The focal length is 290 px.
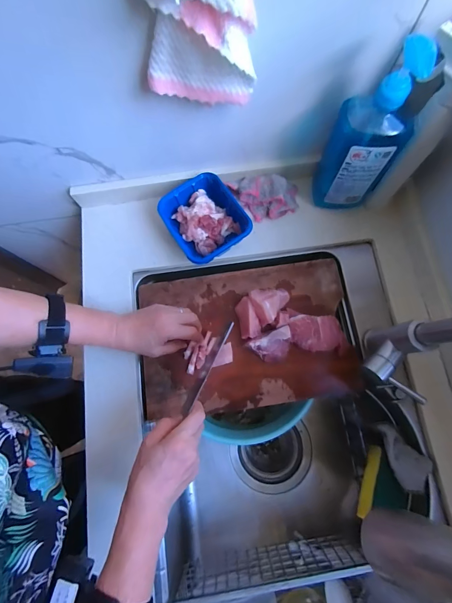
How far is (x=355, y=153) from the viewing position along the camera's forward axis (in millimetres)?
417

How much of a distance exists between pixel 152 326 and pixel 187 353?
3.78 inches

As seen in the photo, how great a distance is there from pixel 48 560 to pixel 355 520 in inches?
23.03

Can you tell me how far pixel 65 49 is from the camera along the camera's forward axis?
1.088 feet

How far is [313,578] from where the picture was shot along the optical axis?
45.6 cm

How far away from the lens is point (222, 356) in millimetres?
510

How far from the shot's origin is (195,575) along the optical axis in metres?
0.532

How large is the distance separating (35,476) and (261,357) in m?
0.336

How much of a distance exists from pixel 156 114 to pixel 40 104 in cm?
15.0

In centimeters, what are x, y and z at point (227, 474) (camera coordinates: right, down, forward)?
(0.4, 38.3, 65.4)

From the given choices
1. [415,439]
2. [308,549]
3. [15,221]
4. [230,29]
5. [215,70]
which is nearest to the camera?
[230,29]

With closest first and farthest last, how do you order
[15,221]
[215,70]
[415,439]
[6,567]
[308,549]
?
[6,567], [215,70], [415,439], [308,549], [15,221]

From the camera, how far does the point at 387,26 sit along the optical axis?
347mm

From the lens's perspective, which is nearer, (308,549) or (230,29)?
(230,29)

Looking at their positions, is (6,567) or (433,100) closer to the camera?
(6,567)

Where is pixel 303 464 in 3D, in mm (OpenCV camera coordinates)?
(175, 368, 665)

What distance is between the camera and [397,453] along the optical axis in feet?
1.546

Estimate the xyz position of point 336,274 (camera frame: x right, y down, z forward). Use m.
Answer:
(0.205, -0.049, 0.544)

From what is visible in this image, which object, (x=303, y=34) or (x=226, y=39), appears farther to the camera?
(x=303, y=34)

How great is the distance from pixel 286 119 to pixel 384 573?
1.795 ft

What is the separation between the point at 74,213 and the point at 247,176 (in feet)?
1.199

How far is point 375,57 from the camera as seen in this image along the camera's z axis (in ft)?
1.250

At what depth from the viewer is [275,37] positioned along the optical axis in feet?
1.176
